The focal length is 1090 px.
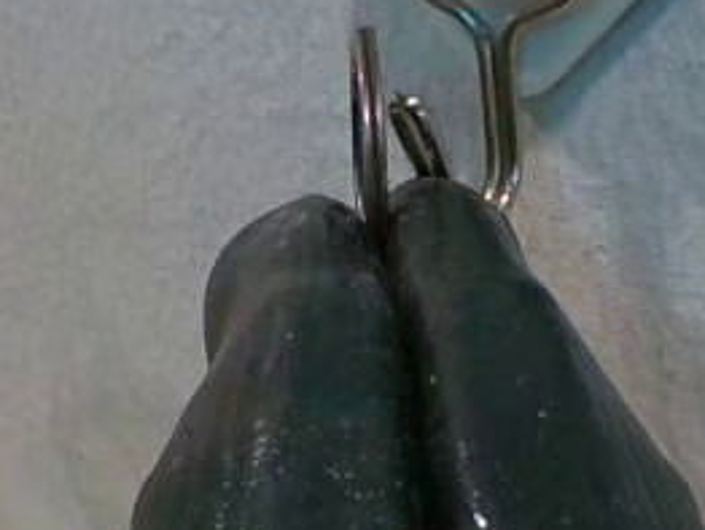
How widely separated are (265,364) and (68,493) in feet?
0.769

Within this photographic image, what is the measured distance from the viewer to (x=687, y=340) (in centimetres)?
11.7

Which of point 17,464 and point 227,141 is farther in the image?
point 17,464

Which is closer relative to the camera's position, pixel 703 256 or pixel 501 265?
pixel 501 265

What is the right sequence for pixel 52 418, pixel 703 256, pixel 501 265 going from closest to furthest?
pixel 501 265 < pixel 703 256 < pixel 52 418

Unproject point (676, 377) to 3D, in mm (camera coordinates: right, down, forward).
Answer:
(35, 12, 120)

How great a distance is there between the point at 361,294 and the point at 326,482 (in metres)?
0.021

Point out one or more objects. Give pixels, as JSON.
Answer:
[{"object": "key ring", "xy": [372, 125]}]

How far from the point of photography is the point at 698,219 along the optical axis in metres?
0.110

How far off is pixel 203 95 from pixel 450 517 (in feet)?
0.386

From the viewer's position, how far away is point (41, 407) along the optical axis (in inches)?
11.01

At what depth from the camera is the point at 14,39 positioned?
217 mm

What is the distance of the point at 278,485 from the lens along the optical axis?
2.38 inches

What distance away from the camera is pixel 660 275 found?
0.382ft

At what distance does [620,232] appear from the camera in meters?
0.118

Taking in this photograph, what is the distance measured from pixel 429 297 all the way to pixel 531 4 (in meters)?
0.040

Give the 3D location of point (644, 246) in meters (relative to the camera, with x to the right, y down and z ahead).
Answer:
(0.031, -0.002, 0.116)

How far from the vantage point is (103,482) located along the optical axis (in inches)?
10.26
